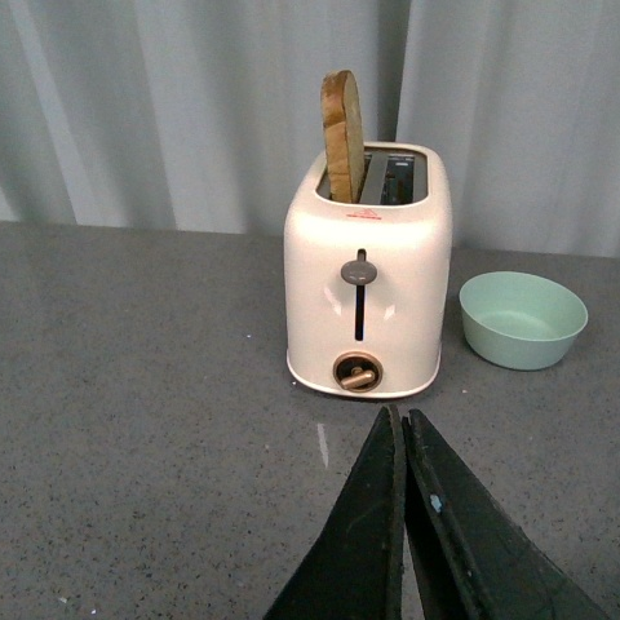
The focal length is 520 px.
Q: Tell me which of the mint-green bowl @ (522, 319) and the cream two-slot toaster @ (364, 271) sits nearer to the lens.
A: the cream two-slot toaster
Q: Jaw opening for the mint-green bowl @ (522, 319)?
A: ~11 centimeters
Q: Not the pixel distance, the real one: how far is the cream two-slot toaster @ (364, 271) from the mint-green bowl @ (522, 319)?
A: ~27 centimeters
